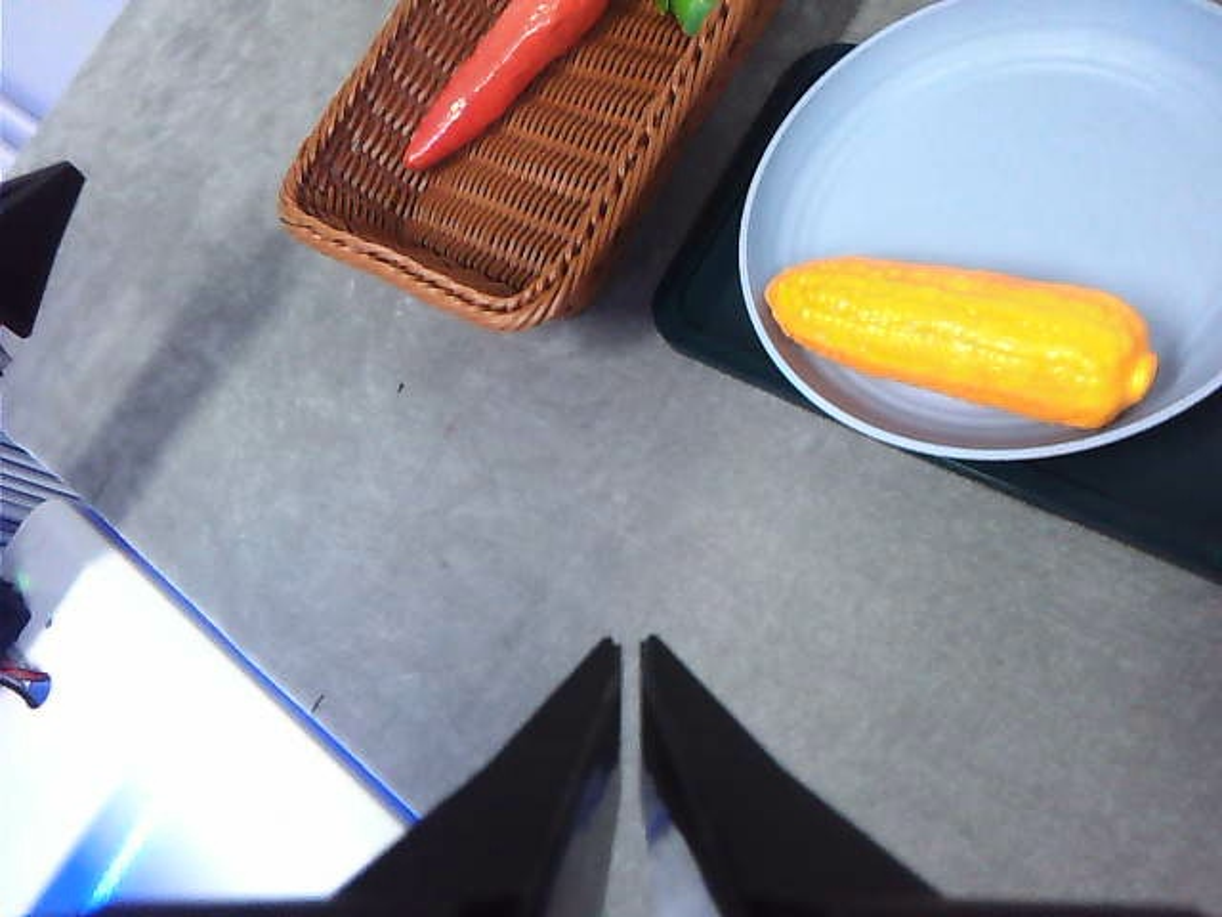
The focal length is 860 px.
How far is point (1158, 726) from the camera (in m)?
0.271
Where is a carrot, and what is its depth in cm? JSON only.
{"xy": [501, 73], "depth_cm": 44.0}
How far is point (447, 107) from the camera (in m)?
0.447
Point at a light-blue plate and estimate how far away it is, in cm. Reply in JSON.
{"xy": [993, 134], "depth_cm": 35.3}
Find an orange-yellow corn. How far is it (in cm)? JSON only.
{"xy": [961, 339], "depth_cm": 29.0}
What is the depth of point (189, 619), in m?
0.447
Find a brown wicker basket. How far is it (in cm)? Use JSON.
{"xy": [516, 211], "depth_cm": 43.7}
